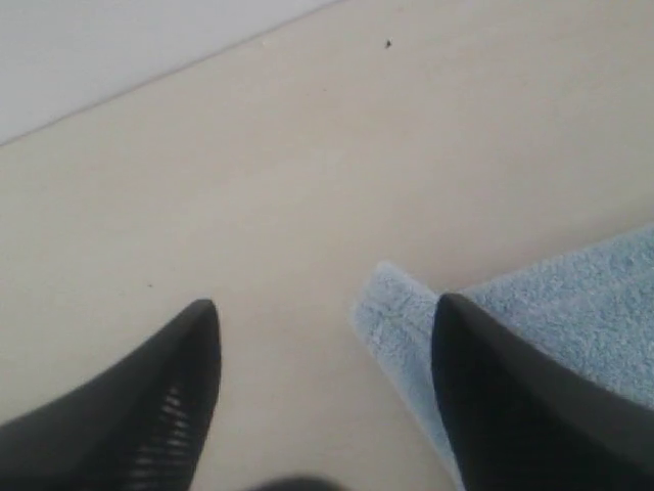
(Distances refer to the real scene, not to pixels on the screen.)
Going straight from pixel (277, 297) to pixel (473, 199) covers 119 millimetres.
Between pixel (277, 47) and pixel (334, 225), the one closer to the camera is pixel (334, 225).
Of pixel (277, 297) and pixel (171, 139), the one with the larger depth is pixel (171, 139).
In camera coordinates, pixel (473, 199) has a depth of 252 millimetres.
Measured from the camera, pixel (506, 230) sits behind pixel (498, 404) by 156 millimetres.
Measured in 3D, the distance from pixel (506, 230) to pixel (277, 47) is 196 millimetres.
